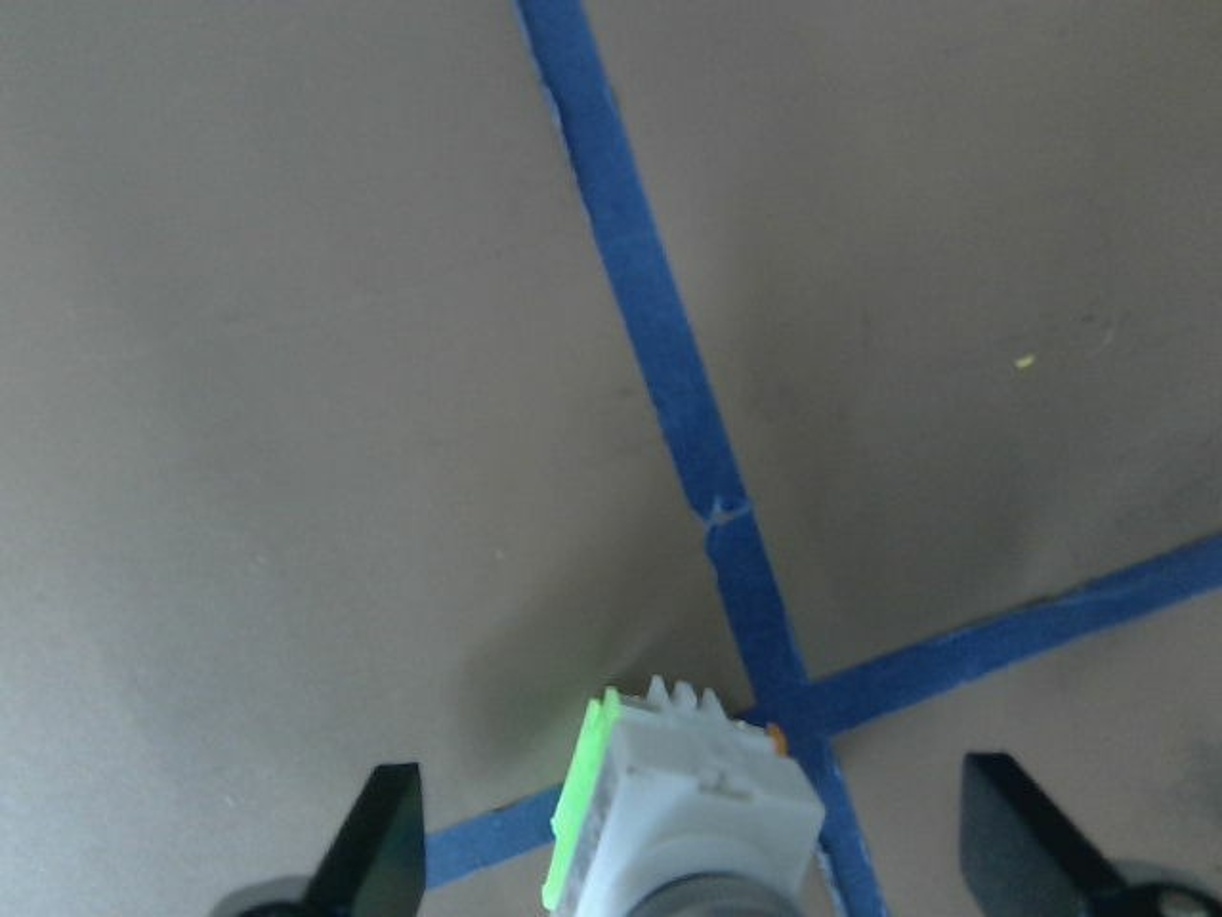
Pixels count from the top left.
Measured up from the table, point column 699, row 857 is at 33 mm.
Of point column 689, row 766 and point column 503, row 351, point column 689, row 766 is higher.
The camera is 144 mm above the table.
